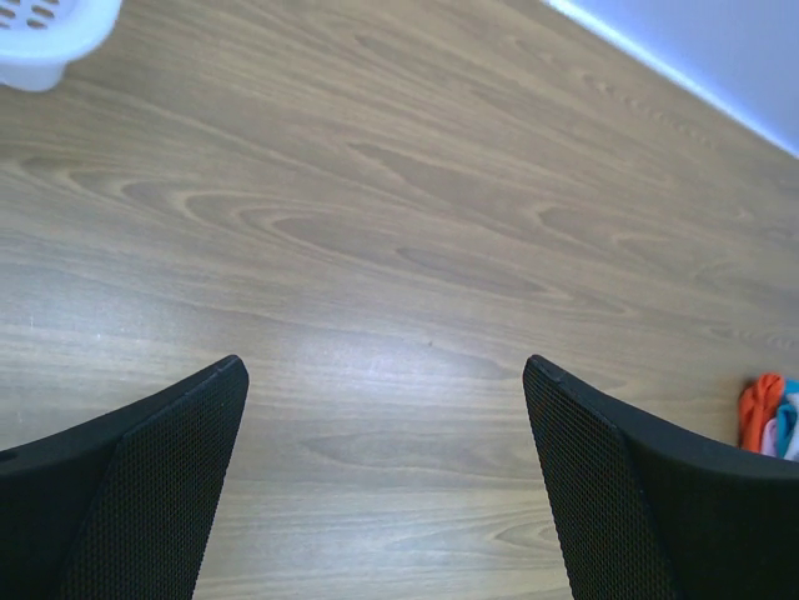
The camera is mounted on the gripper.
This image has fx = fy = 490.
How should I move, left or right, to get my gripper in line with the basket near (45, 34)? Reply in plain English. The answer is left.
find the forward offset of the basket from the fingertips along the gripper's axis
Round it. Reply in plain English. 0.13 m in the pointing direction.
